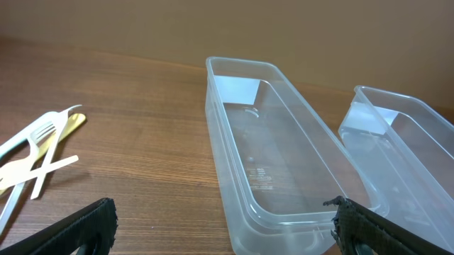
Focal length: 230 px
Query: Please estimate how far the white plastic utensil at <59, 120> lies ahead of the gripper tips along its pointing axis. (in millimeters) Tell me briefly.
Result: Looks like 226mm.
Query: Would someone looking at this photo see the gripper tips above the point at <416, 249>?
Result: Yes.
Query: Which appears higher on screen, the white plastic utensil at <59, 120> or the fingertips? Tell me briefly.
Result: The white plastic utensil at <59, 120> is higher in the camera image.
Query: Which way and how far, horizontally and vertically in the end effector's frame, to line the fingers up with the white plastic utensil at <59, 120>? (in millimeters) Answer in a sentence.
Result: You'd move 240mm to the left and 62mm down.
